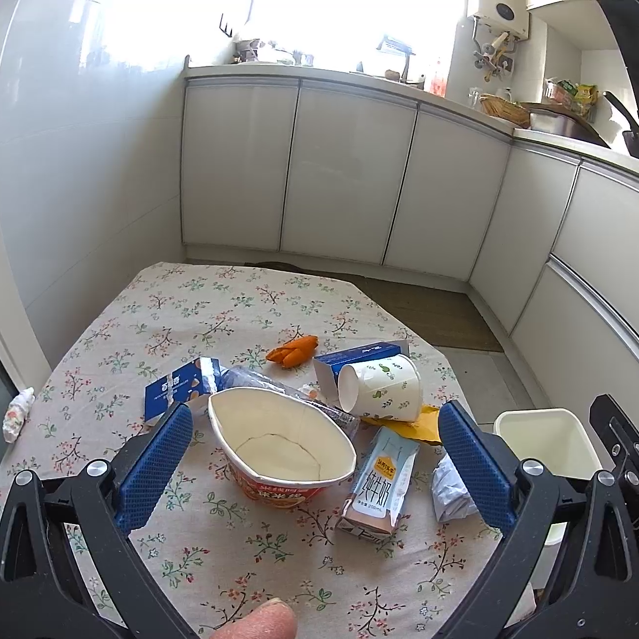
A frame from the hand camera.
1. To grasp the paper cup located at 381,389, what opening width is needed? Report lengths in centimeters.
6.4 cm.
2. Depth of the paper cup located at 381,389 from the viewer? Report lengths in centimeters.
30.1 cm.
